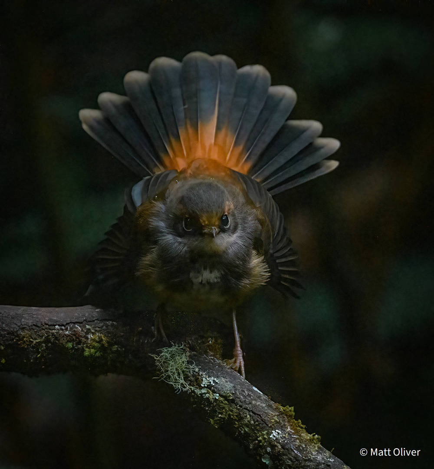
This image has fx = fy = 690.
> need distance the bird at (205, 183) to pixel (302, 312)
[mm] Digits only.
83
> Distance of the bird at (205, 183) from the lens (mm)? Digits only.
308
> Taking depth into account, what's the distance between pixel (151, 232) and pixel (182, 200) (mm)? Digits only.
21
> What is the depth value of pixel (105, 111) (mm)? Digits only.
318
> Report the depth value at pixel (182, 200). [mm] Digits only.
302
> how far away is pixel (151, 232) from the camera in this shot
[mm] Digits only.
309
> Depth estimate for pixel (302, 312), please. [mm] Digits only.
338
